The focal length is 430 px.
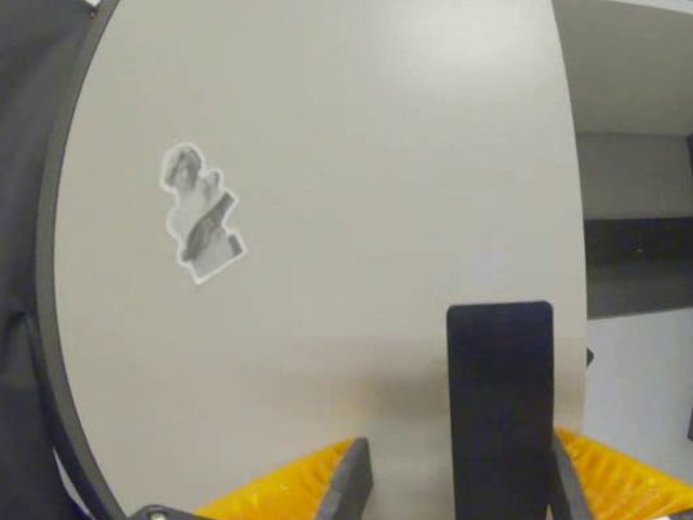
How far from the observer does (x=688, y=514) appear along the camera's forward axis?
58mm

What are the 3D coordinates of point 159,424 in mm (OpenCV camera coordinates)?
(-99, 94, 184)

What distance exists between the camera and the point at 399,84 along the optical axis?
15.5cm

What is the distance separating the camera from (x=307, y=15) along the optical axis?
170 millimetres

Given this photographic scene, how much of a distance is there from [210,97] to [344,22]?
7.4 centimetres

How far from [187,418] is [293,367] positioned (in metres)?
0.07

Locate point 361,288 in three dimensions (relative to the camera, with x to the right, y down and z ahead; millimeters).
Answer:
(5, 12, 156)

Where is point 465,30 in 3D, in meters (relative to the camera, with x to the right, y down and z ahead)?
(0.045, -0.110, 0.148)

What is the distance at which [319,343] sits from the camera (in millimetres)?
160

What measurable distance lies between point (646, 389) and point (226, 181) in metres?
0.50

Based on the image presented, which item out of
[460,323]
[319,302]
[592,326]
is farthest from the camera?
[592,326]

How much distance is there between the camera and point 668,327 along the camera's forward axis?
14.91 inches

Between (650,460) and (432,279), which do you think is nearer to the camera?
(432,279)

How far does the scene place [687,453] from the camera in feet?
1.13

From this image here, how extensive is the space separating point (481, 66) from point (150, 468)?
277 millimetres

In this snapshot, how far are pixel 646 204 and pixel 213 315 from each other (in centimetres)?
46.4

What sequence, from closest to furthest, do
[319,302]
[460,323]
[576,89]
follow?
[460,323] → [319,302] → [576,89]

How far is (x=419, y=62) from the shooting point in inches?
6.03

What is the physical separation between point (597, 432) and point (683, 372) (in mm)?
135

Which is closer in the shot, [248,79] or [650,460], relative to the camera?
[248,79]

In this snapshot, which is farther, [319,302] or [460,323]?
[319,302]

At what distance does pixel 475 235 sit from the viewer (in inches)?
5.71

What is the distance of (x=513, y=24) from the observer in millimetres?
142
